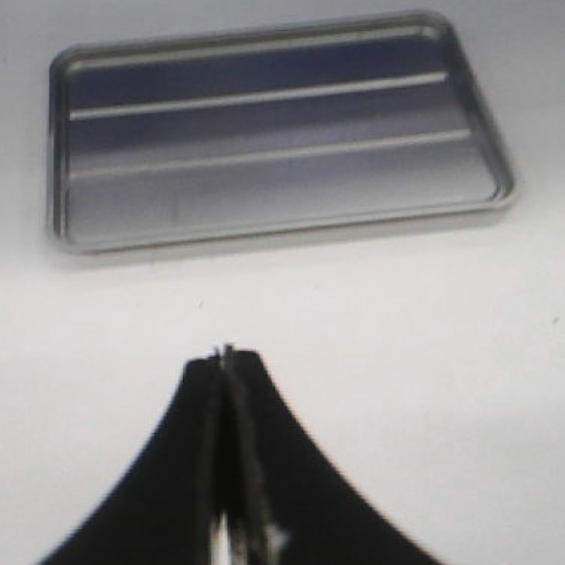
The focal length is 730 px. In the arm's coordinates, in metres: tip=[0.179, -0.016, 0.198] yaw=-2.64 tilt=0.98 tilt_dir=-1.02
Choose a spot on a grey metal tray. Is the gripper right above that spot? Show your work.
Grey metal tray: pixel (345, 122)
Where the gripper would land: below the image
Gap right in the image ≈ 0.054 m
Gap up in the image ≈ 0.228 m
Image right, in the arm's axes = (cos(yaw), sin(yaw)) = (cos(-2.64), sin(-2.64)) = (-0.877, -0.481)
Image up, in the arm's axes = (-sin(yaw), cos(yaw)) = (0.481, -0.877)
Move = gap right × image right + gap up × image up = 0.054 × (-0.877, -0.481) + 0.228 × (0.481, -0.877) = (0.062, -0.226) m
Target = tip + move = (0.179, -0.016) + (0.062, -0.226) = (0.241, -0.242) m
Distance to move = √(0.062² + (-0.226)²) = 0.234 m
Lined up (within 0.02 m)? 0.234 ≥ 0.02, so no
